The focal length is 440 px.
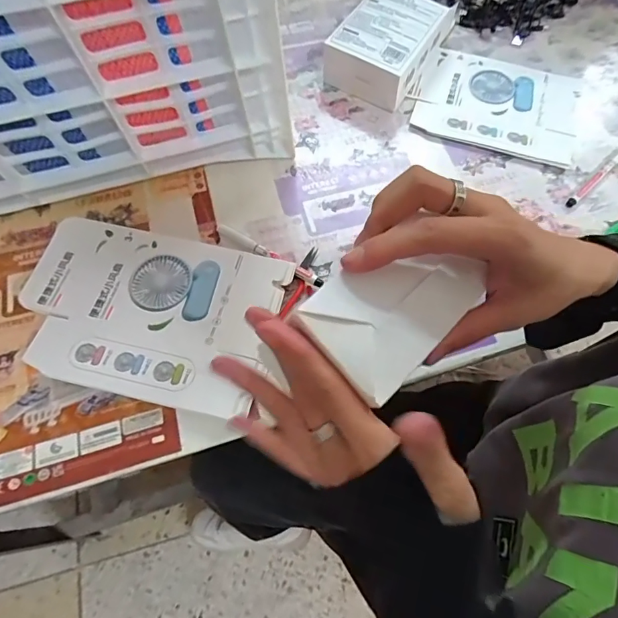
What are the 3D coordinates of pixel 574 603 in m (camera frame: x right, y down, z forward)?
(0.142, 0.157, 0.228)

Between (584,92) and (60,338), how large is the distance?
722 mm

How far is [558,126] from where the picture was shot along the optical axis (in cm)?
54.8

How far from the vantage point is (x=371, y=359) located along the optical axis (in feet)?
0.699

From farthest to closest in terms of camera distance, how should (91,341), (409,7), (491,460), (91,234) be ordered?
(409,7) > (91,234) > (91,341) > (491,460)

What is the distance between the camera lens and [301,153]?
55.6cm

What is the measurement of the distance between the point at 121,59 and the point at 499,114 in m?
0.455

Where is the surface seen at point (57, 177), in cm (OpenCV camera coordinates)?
(-26.6, -14.2, 49.1)

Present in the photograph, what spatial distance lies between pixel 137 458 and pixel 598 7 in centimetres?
89.9

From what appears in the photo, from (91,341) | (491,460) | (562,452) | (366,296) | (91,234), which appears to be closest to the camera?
(366,296)

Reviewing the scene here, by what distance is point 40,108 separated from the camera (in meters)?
0.413

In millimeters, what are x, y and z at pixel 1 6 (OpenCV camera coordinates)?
(-225, -224, 336)

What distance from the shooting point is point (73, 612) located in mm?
992

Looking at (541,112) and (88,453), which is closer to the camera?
(88,453)

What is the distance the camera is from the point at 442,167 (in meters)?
0.541

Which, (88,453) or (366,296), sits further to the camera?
(88,453)

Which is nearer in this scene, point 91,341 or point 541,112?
point 91,341

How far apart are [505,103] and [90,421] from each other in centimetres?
62.5

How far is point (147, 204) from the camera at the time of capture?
1.731 feet

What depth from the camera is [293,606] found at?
969mm

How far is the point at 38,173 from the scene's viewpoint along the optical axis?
48.2cm

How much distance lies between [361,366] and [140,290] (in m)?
0.331

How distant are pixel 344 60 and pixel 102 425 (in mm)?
506
